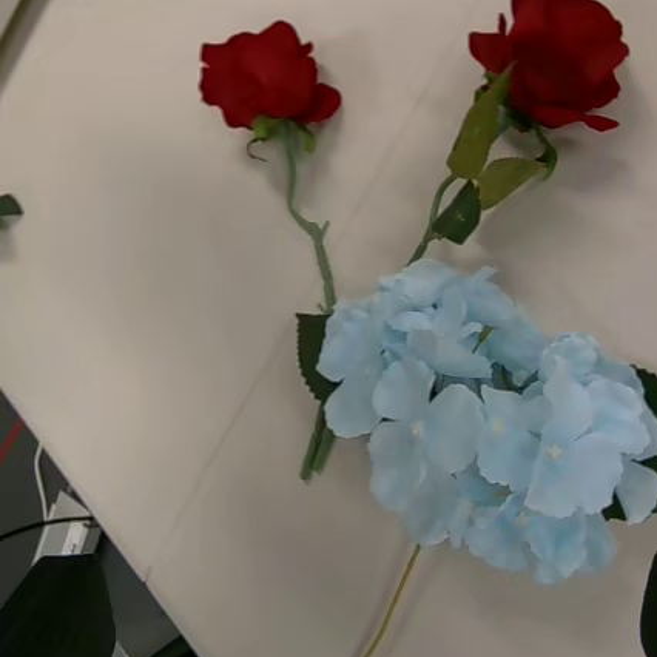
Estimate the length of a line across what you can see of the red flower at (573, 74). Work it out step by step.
Physical span: about 8.9 cm
Endpoints: (512, 7), (618, 124)
Span in the image = sqrt((618 - 512)^2 + (124 - 7)^2) = 158 px
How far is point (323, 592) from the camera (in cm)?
36.4
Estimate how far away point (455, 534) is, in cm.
25.3
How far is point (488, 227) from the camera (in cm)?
35.9
